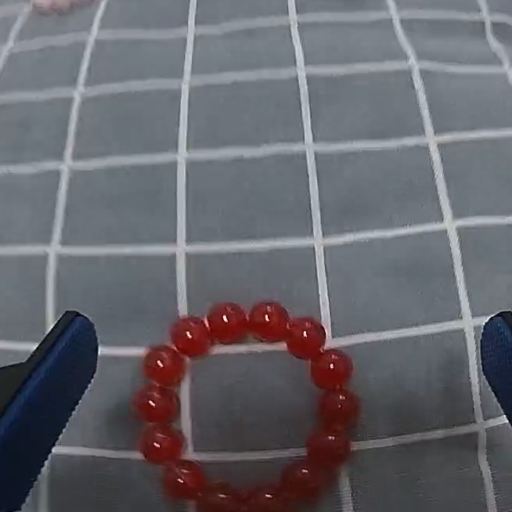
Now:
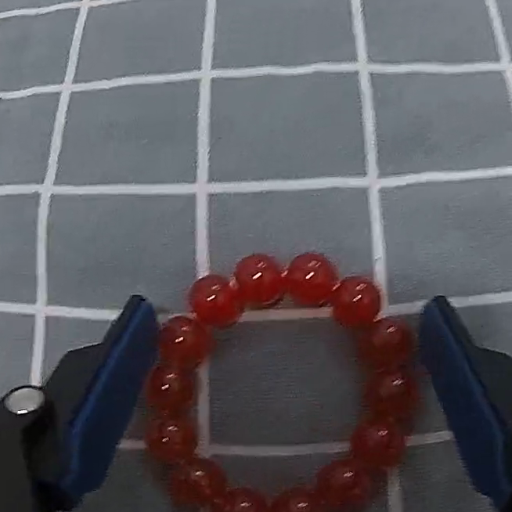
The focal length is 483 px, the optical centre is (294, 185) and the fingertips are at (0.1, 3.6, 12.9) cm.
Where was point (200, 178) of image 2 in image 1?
[179, 241]
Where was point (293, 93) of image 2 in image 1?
[253, 170]
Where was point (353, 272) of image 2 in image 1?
[302, 314]
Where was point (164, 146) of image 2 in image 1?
[150, 214]
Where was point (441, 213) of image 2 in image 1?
[375, 264]
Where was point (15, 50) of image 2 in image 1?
[19, 131]
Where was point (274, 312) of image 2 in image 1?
[239, 346]
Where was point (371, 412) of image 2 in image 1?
[322, 423]
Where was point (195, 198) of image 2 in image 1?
[175, 257]
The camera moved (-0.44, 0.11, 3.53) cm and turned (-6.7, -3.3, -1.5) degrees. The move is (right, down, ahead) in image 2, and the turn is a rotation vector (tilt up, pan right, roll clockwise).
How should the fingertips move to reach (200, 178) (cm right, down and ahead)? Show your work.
Same point in image 1: (179, 241)
Lens distortion: small
Without the rotation = (179, 241) rotated by (6.7, 3.3, 1.5) degrees = (208, 181)
Disparity in x = 208 - 200 = 8 px, too small to triangulate
Depth by eye ≈ 13.7 cm
Right of the camera = (x - centre x) × depth / focal length = (200 - 294) × 13.7 / 483 = -2.7 cm
Down from the camera = (y - centre y) × depth / focal length = (178 - 185) × 13.7 / 483 = -0.2 cm
From the fingertips = (right, down, depth) - fingertips = (-2.7, -0.2, 13.7) - (0.1, 3.6, 12.9) = (-2.8, -3.8, 0.8) cm
Between the fingers? no
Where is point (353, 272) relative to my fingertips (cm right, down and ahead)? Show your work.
Same point in image 1: (302, 314)
Lens distortion: small
Without the rotation = (302, 314) rotated by (6.7, 3.3, 1.5) degrees = (327, 256)
Disparity in x = 327 - 353 = -26 px
Pixels from centre = 327 - 294 = 33 px
Depth = (focal length × move right - pixels from centre × move ahead) / disparity = (483 × (-0.44) - 33 × 3.53) / (-26) = (-212.52 - 116.49) / (-26) = -329.01 / (-26) = 12.7 cm
Right of the camera = (x - centre x) × depth / focal length = (353 - 294) × 12.7 / 483 = 1.6 cm
Down from the camera = (y - centre y) × depth / focal length = (272 - 185) × 12.7 / 483 = 2.3 cm
From the fingertips = (right, down, depth) - fingertips = (1.6, 2.3, 12.7) - (0.1, 3.6, 12.9) = (1.5, -1.3, -0.2) cm
Between the fingers? maybe
